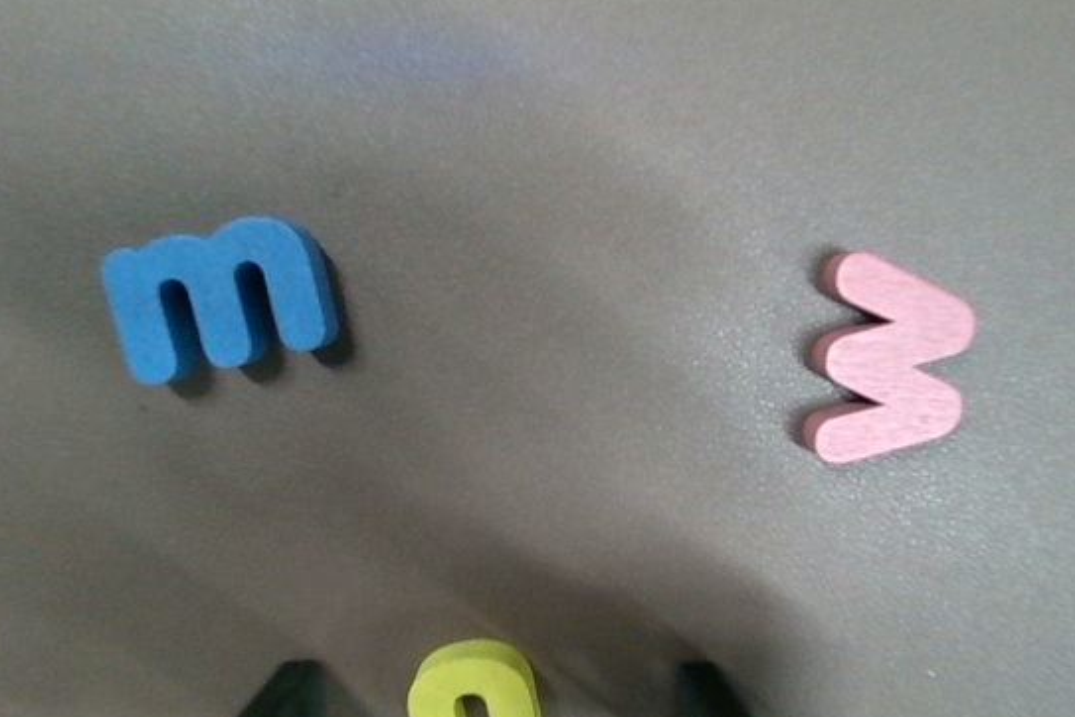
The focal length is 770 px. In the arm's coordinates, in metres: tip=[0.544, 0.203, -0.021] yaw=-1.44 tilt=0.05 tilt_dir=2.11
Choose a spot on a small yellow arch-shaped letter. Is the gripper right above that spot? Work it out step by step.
Small yellow arch-shaped letter: pixel (489, 670)
Spot straight below the gripper: (502, 680)
Gap right in the picture: about 0.000 m
Gap up in the picture: about 0.014 m
Picture right, in the arm's axes = (cos(yaw), sin(yaw)) = (cos(-1.44), sin(-1.44)) = (0.130, -0.991)
Picture up, in the arm's axes = (-sin(yaw), cos(yaw)) = (0.991, 0.130)
Move = gap right * picture right + gap up * picture up = 0.000 * (0.130, -0.991) + 0.014 * (0.991, 0.130) = (0.014, 0.002) m
Goal = tip + move = (0.544, 0.203) + (0.014, 0.002) = (0.558, 0.205) m
Distance to move = sqrt(0.014^2 + 0.002^2) = 0.014 m
Lined up (within 0.02 m)? 0.014 < 0.02, so yes
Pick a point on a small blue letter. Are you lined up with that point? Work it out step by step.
Small blue letter: pixel (145, 280)
Spot straight below the gripper: (502, 680)
Gap right in the picture: about -0.057 m
Gap up in the picture: about 0.085 m
Picture right, in the arm's axes = (cos(yaw), sin(yaw)) = (cos(-1.44), sin(-1.44)) = (0.130, -0.991)
Picture up, in the arm's axes = (-sin(yaw), cos(yaw)) = (0.991, 0.130)
Move = gap right * picture right + gap up * picture up = -0.057 * (0.130, -0.991) + 0.085 * (0.991, 0.130) = (0.077, 0.068) m
Goal = tip + move = (0.544, 0.203) + (0.077, 0.068) = (0.621, 0.271) m
Distance to move = sqrt(0.077^2 + 0.068^2) = 0.103 m
Lined up (within 0.02 m)? 0.103 >= 0.02, so no
